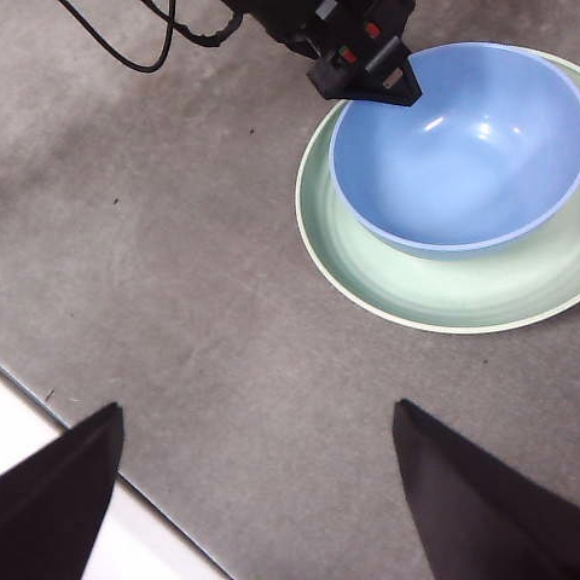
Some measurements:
The distance separating the blue bowl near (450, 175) from the fingertips is 0.29 m.
The distance separating the green plate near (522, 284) from the fingertips is 0.25 m.
